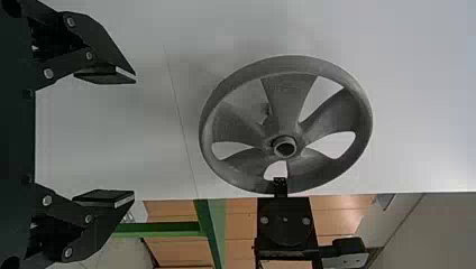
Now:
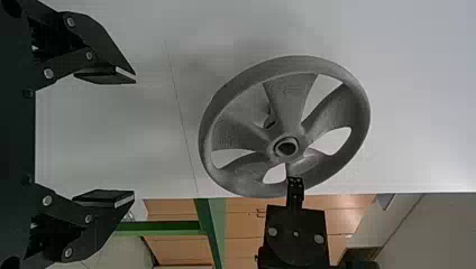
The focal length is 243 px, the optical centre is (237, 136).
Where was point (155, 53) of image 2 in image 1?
[155, 53]
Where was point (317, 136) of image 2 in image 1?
[315, 137]
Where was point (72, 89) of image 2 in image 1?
[72, 89]
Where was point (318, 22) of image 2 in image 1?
[317, 23]
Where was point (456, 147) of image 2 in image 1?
[456, 147]
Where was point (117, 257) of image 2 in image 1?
[117, 258]
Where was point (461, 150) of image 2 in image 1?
[461, 150]
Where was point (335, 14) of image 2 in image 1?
[334, 14]
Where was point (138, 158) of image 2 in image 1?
[138, 159]
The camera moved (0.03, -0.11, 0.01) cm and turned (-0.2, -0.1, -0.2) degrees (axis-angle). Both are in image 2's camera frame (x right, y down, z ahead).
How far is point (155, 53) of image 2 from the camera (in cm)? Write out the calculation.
Match in image 1: (155, 53)
Lens distortion: small
Corrected for the turn = (155, 53) rotated by (0.2, 0.1, 0.2) degrees = (156, 52)
Parallax in x = 156 - 155 = 1 px, too small to triangulate
Depth by eye ≈ 41.4 cm
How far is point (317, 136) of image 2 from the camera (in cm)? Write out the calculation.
Match in image 1: (315, 137)
Lens distortion: small
Corrected for the turn = (315, 137) rotated by (0.2, 0.1, 0.2) degrees = (315, 136)
Parallax in x = 315 - 317 = -2 px, too small to triangulate
Depth by eye ≈ 39.8 cm
